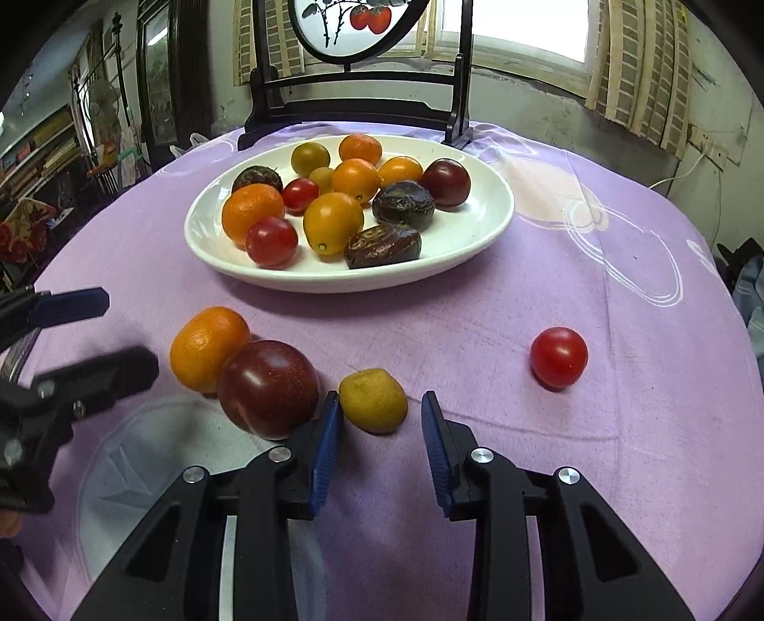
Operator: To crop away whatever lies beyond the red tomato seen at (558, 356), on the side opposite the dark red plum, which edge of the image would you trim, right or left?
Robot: right
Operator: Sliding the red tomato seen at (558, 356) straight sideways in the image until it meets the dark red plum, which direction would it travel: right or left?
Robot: left
